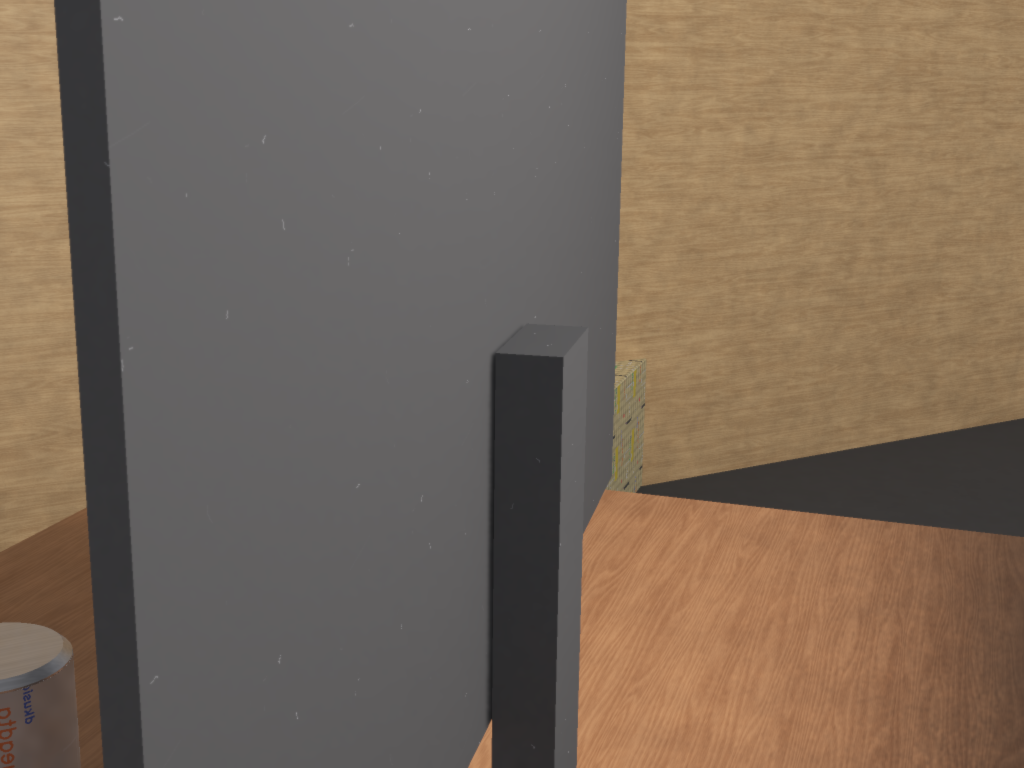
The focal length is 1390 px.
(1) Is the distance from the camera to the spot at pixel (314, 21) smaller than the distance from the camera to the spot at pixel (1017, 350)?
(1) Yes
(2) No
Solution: 1
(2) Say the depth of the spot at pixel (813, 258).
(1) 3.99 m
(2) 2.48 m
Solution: 1
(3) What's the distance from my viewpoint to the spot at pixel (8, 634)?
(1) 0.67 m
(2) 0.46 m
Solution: 1
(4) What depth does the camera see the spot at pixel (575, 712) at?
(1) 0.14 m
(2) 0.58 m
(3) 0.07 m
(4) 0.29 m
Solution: 2
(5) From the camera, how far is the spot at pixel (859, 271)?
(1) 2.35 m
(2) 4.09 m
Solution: 2
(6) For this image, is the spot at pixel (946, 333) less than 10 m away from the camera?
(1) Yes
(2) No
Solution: 1
